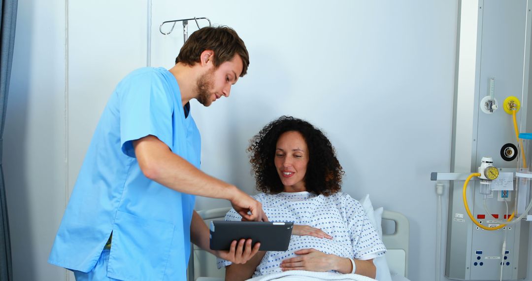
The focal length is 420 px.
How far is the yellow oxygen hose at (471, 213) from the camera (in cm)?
190.0
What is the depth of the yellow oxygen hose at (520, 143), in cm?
192.0
